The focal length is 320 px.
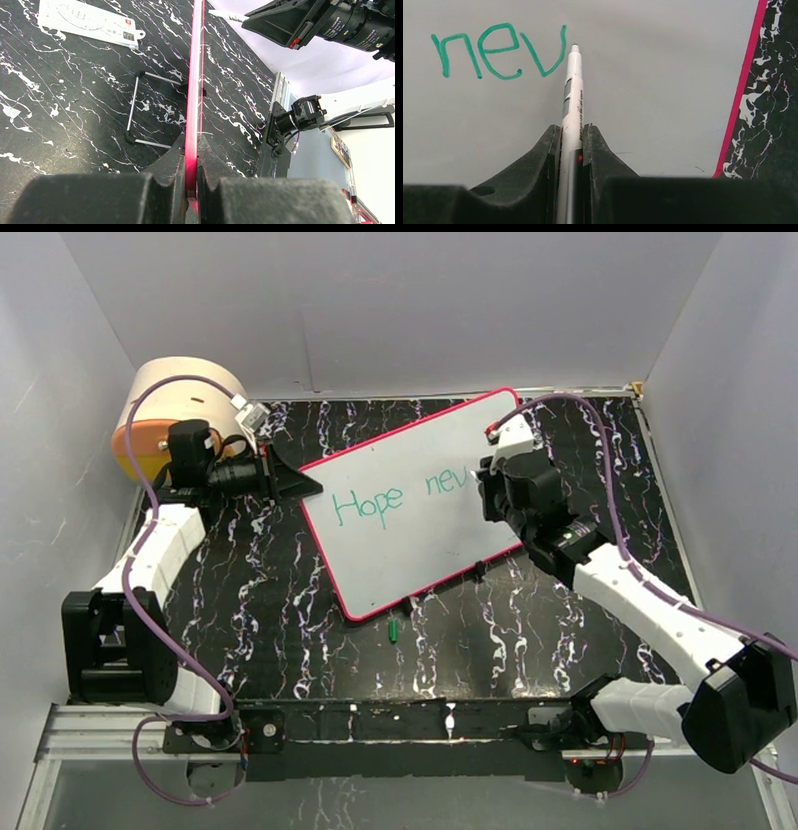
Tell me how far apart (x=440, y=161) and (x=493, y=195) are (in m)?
0.20

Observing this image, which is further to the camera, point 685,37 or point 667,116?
point 667,116

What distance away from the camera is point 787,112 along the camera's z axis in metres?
0.38

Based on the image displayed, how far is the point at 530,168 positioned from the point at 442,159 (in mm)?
186

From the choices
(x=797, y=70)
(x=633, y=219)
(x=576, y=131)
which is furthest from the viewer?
(x=797, y=70)

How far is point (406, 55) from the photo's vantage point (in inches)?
7.42

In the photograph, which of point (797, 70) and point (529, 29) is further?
point (797, 70)

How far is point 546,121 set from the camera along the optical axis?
9.50 inches

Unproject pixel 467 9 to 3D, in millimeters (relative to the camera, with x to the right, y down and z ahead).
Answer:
(-77, -60, 177)

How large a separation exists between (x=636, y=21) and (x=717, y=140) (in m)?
0.14

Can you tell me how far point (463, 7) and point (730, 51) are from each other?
0.596 feet

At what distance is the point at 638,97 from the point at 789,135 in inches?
9.10

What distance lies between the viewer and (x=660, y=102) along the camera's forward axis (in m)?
0.25

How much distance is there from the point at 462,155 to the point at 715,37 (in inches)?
8.23

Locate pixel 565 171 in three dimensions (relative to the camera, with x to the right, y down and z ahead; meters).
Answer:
(-0.013, 0.023, 0.121)

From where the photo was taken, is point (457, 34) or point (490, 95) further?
point (490, 95)

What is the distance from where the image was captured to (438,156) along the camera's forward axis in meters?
0.24

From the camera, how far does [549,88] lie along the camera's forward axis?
22.2cm

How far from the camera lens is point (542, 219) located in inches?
3.29

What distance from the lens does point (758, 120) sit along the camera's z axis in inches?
14.67

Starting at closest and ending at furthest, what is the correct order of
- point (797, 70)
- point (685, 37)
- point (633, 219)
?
point (633, 219) < point (685, 37) < point (797, 70)

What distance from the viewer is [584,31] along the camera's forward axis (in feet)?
0.65

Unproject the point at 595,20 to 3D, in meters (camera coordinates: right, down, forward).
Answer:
(-0.003, -0.057, 0.196)
